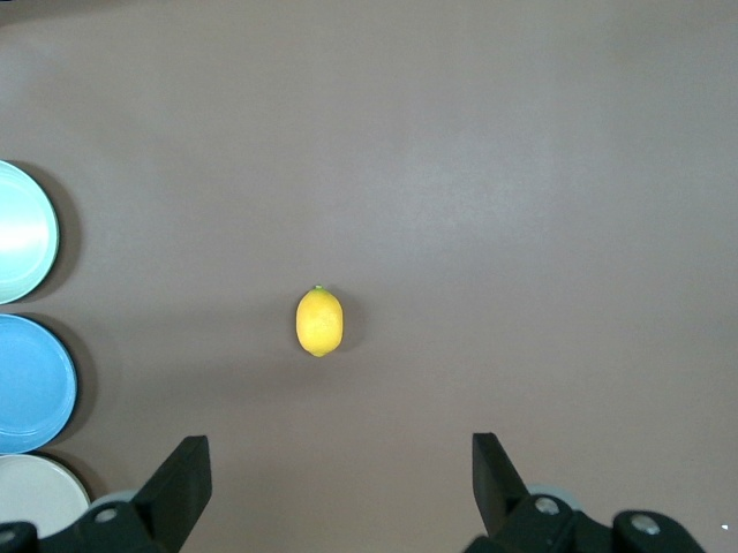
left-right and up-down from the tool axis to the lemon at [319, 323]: Left by 50 millimetres, down by 42 millimetres
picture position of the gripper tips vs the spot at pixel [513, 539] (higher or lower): Higher
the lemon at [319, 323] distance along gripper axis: 395 millimetres
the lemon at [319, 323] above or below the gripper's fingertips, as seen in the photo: Above
